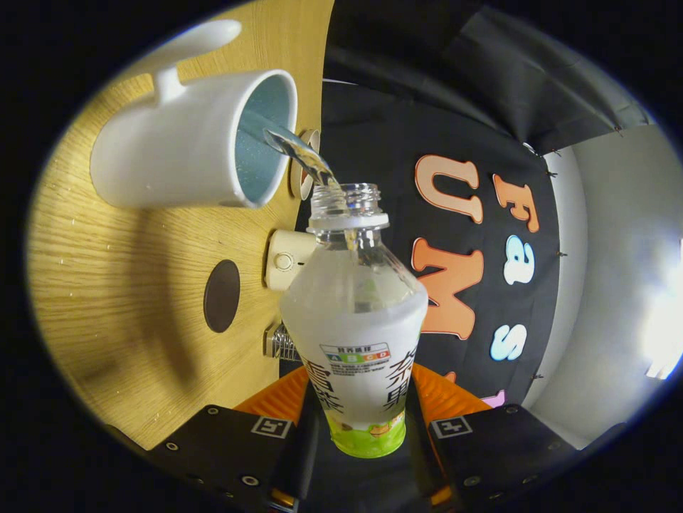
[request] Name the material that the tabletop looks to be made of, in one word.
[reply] Wood
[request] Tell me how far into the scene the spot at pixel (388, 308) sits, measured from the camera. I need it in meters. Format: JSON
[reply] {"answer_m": 0.072}
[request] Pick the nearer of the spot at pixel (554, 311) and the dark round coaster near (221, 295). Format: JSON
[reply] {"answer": "dark round coaster near (221, 295)"}
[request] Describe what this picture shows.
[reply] A gripper holds a plastic bottle by a white mug with liquid streaming between them, above a wooden table and in front of a black backdrop with colorful letters.
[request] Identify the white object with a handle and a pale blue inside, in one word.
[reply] Mug
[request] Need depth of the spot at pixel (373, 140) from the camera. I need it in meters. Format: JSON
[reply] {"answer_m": 0.750}
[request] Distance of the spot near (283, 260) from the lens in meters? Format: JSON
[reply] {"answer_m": 0.402}
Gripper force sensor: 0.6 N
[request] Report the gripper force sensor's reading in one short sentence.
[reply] The gripper force sensor reads 0.6 N.
